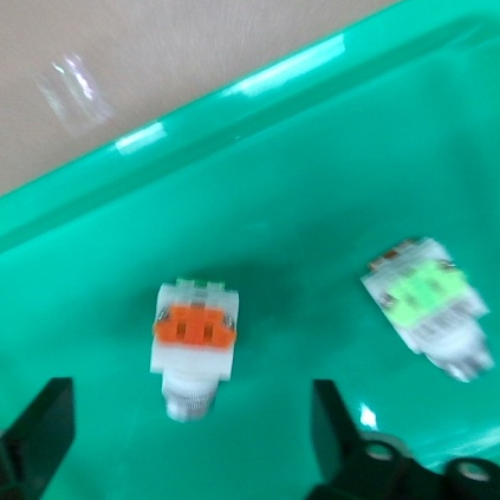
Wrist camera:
What is the distance between the camera and the orange-faced button at x=193, y=343 in inches? Digits only.

7.8

Relative to the gripper, how far over to the left or right is the orange-faced button at x=193, y=343 in inches? Digits only. Count right as positive.

-0.1

